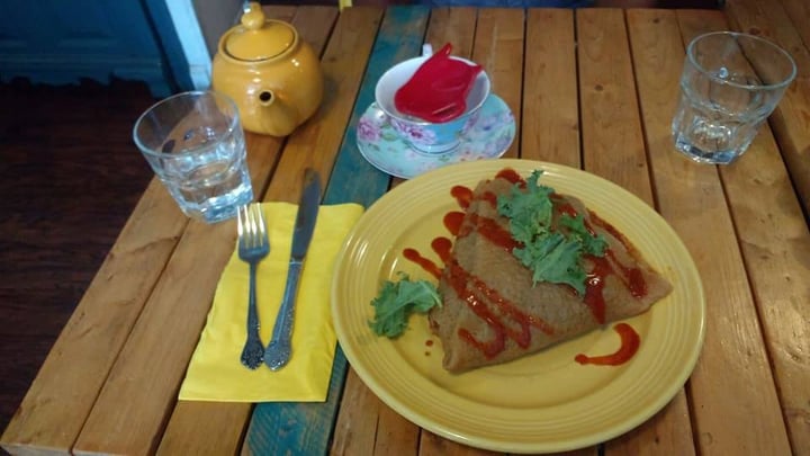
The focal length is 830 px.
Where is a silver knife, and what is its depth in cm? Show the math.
Position in the image: (294, 274)
Edges: (273, 368), (314, 170)
Size in the image = √((314 − 273)² + (368 − 170)²) = 202 px
Physical size ≈ 17.1 cm
Distance = focal length × physical size / size in the image = 830 × 17.1 / 202 = 70.3 cm
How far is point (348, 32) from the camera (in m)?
0.993
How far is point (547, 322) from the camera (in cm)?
61.5
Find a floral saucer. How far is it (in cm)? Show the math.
Position in the image: (421, 162)
Edges: (358, 148), (514, 132)
Size in the image = √((514 − 358)² + (148 − 132)²) = 157 px
Physical size ≈ 15.4 cm
Distance = focal length × physical size / size in the image = 830 × 15.4 / 157 = 81.4 cm
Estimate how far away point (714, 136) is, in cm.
79.0
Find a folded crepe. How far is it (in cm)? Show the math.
Position in the image: (521, 303)
Edges: (431, 310), (658, 274)
Size in the image = √((658 − 431)² + (310 − 274)²) = 230 px
Physical size ≈ 17.5 cm
Distance = focal length × physical size / size in the image = 830 × 17.5 / 230 = 63.2 cm
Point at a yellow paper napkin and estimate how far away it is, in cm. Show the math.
Position in the image: (270, 286)
Edges: (230, 401), (335, 205)
Size in the image = √((335 − 230)² + (401 − 205)²) = 222 px
Physical size ≈ 17.7 cm
Distance = focal length × physical size / size in the image = 830 × 17.7 / 222 = 66.2 cm
